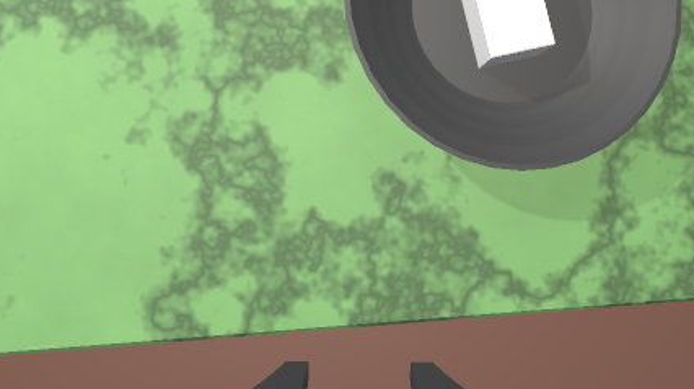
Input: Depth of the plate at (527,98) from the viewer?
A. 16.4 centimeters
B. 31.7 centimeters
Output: B
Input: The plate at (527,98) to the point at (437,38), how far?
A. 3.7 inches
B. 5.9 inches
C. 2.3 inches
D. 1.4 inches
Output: C
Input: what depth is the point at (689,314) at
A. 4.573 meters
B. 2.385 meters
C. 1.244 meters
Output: C
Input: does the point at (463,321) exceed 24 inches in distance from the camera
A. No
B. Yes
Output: B
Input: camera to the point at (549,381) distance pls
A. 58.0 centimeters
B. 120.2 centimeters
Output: B
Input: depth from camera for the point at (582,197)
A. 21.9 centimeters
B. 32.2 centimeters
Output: B
